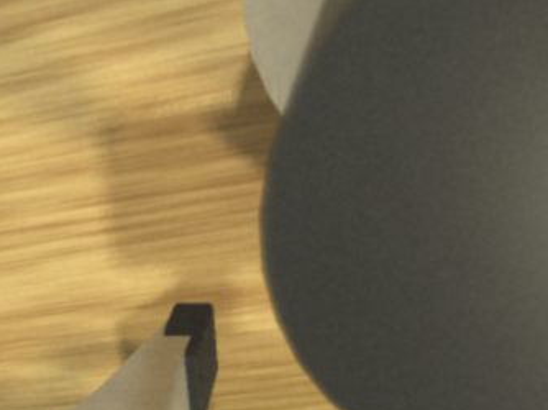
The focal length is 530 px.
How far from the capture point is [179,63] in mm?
153

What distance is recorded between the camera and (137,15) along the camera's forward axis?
0.146m

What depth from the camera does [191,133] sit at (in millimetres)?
165

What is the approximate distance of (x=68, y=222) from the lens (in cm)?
19.3

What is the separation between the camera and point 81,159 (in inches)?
6.98

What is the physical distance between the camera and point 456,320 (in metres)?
0.021

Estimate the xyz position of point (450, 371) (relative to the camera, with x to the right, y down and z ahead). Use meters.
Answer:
(0.007, 0.007, 0.023)

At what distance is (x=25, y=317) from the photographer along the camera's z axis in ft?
0.732

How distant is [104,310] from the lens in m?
0.215

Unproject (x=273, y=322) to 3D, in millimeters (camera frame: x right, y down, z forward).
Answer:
(1, 42, 206)

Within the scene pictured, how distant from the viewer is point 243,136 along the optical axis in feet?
0.535
